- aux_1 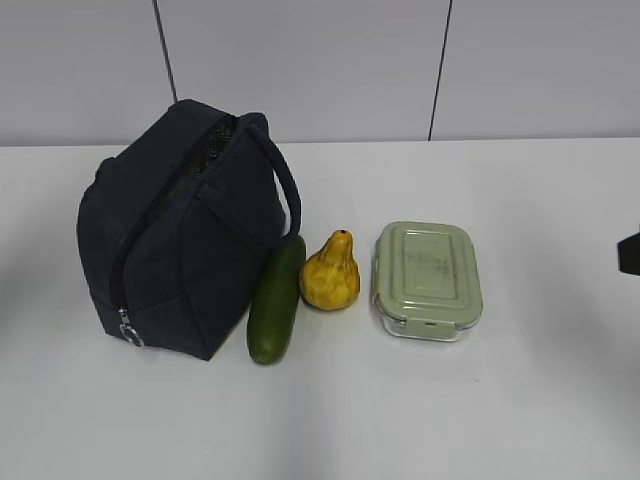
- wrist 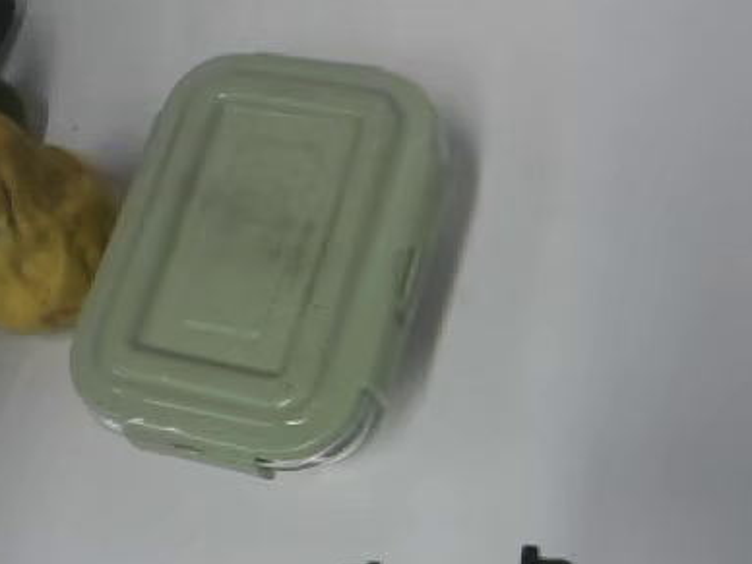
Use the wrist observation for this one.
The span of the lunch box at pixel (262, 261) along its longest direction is 14.7 cm.
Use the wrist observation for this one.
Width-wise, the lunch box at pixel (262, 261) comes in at 10.5 cm.
